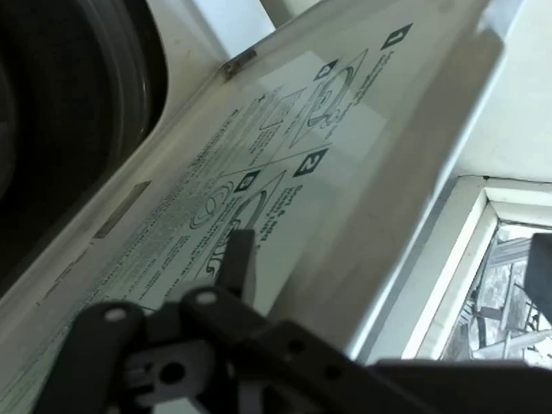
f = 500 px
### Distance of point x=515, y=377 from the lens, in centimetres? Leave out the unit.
9.2

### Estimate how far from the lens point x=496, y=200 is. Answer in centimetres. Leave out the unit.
75.2

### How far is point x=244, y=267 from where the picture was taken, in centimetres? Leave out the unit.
13.2

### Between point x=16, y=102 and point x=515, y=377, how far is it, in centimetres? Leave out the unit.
104.7

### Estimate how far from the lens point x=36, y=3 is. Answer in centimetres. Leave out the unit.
85.9

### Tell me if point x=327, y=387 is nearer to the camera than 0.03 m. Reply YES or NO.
NO

